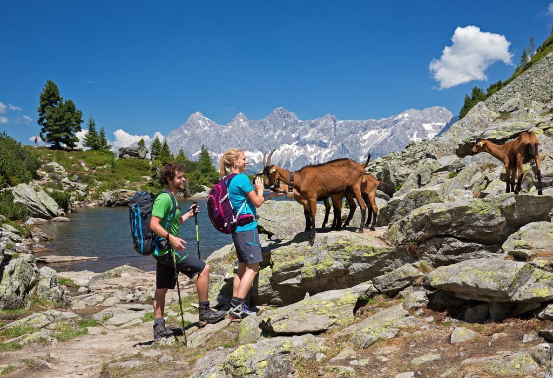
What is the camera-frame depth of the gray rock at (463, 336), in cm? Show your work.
Opposite edges: (450, 337), (476, 333)
Actual size across the line of sight ≈ 38.0 cm
Size in the image = sqrt((476 - 450)^2 + (337 - 333)^2) = 26 px
Focal length ≈ 350 px
Depth = focal length * actual size / size in the image = 350 * 38.0 / 26 = 511.5 cm
